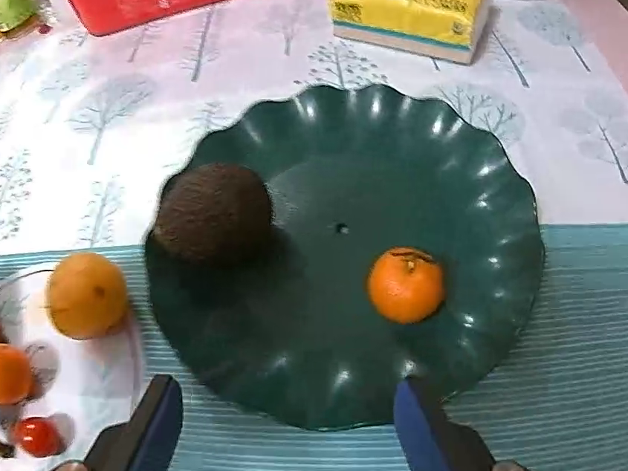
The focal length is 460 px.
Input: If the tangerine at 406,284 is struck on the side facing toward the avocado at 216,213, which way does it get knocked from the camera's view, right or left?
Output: Right.
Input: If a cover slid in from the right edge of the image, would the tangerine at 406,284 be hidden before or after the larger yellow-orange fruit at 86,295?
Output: Before.
